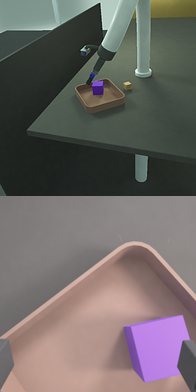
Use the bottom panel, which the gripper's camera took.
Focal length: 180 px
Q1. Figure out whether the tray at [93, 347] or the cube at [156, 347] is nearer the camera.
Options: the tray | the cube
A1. the cube

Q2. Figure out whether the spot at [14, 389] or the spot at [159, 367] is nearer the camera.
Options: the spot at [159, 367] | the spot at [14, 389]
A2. the spot at [159, 367]

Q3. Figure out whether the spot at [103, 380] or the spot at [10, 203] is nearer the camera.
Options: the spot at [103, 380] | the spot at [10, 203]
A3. the spot at [103, 380]

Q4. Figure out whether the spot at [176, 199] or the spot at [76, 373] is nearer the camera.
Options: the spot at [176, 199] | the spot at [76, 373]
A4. the spot at [76, 373]

